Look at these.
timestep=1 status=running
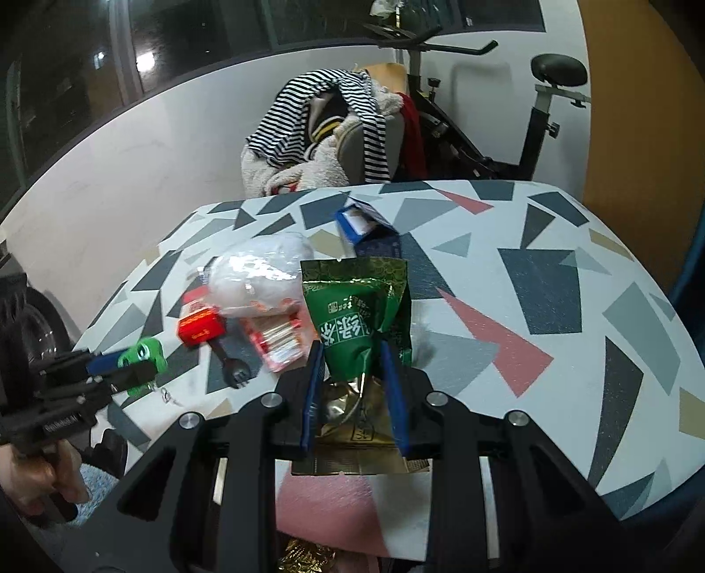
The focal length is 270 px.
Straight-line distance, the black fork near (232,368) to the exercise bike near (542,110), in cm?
Around 99.7 cm.
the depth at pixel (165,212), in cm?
Somewhere near 94.2 cm.
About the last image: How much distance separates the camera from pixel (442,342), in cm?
The camera is 22.1 cm from pixel (442,342).
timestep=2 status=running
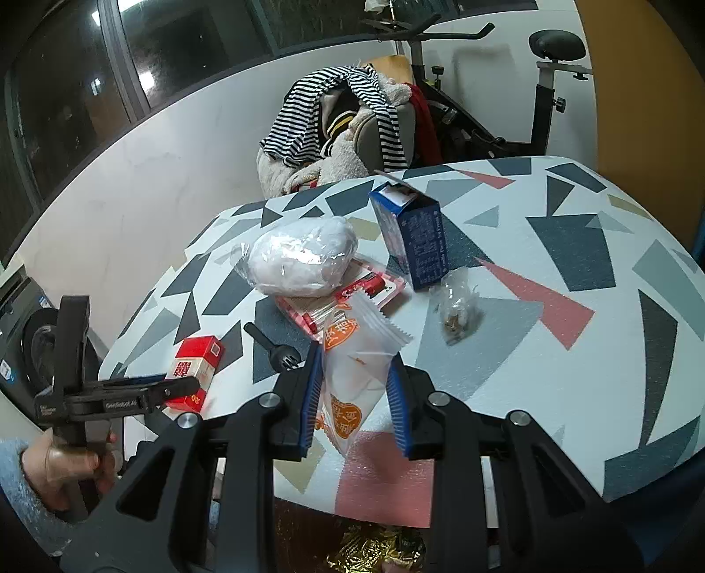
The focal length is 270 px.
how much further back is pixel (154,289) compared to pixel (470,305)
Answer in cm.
27.3 cm farther.
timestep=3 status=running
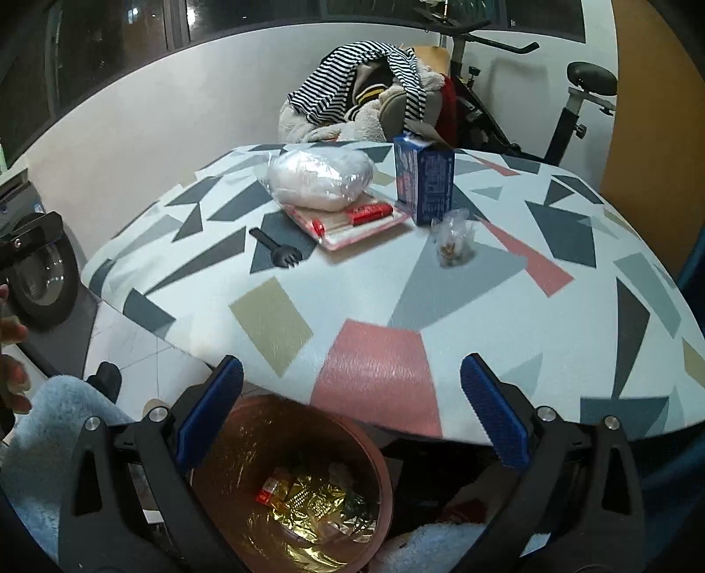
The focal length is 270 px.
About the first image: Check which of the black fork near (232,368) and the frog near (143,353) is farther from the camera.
The black fork, it's more distant.
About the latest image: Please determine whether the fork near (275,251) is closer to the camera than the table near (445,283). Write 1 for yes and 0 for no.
0
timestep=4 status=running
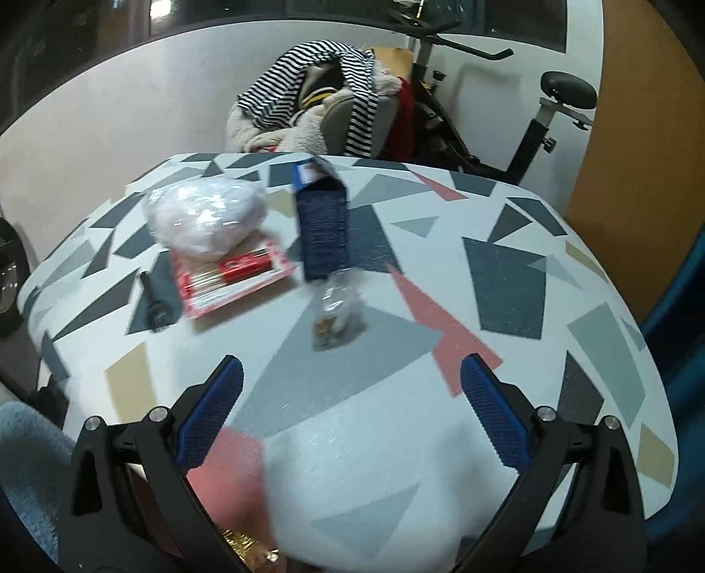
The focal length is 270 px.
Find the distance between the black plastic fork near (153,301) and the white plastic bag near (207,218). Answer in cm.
Best guess: 9.9 cm.
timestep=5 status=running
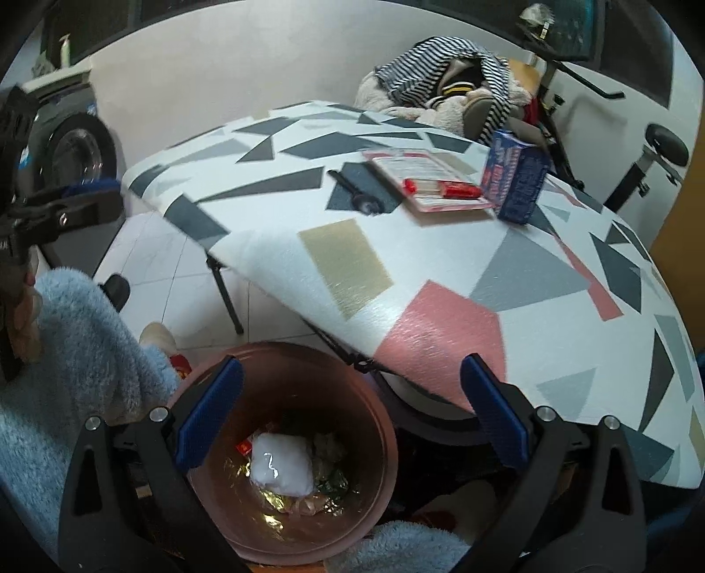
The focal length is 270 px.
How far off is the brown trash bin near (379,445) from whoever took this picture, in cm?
Approximately 24.9 cm.
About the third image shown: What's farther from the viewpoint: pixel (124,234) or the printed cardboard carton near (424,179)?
That's pixel (124,234).
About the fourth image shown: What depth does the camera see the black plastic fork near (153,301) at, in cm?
The black plastic fork near (153,301) sits about 21.0 cm away.
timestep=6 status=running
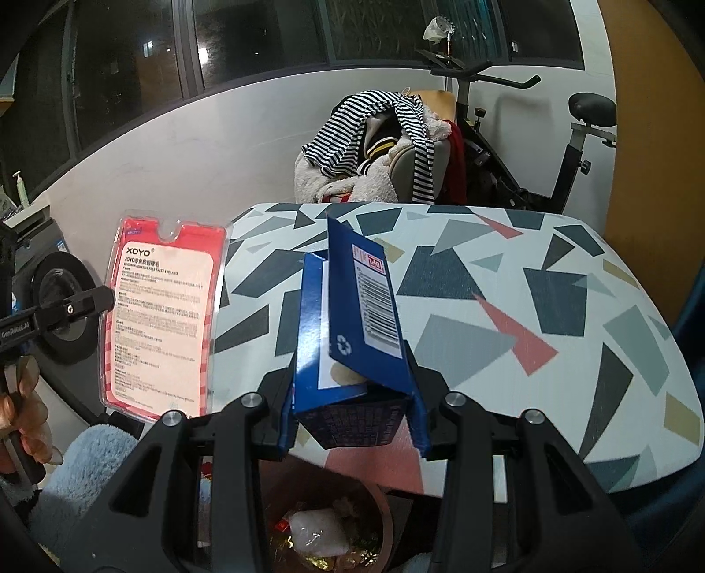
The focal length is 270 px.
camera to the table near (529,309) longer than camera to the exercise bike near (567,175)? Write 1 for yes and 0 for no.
0
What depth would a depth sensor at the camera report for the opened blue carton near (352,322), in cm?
8.5 cm.
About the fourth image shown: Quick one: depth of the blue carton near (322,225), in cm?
Estimated at 20.5 cm.
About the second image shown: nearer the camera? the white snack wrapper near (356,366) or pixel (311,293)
It looks like the white snack wrapper near (356,366) is nearer.
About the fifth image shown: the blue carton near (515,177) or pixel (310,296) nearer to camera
It looks like pixel (310,296) is nearer.
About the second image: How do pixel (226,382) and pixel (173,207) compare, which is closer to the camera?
Pixel (226,382).
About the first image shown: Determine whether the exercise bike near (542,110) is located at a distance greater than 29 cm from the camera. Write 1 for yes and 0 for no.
1
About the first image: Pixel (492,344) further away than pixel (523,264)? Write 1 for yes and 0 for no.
0
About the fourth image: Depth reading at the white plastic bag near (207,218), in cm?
Maybe 20.5 cm.
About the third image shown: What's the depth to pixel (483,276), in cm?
I'd say 21.6 cm.
